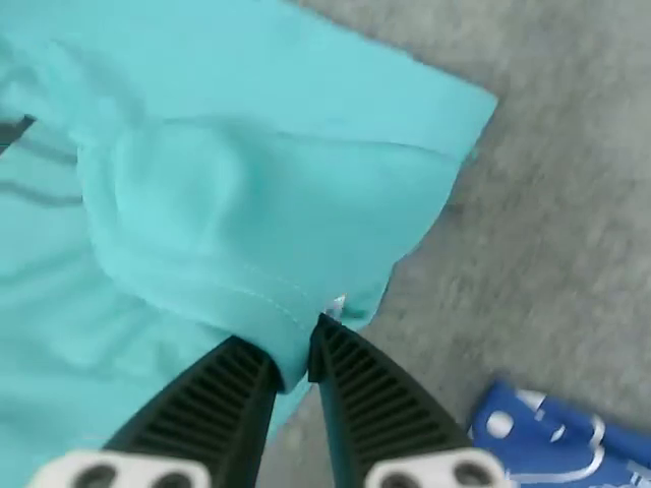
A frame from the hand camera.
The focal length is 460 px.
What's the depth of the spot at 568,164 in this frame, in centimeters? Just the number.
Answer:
23.1
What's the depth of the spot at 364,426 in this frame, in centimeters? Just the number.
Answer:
8.9
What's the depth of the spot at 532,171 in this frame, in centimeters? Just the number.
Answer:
22.8
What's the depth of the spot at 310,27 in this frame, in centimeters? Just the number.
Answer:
19.4
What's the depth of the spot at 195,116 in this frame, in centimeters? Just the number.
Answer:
18.8
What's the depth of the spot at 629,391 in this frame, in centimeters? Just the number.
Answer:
25.5
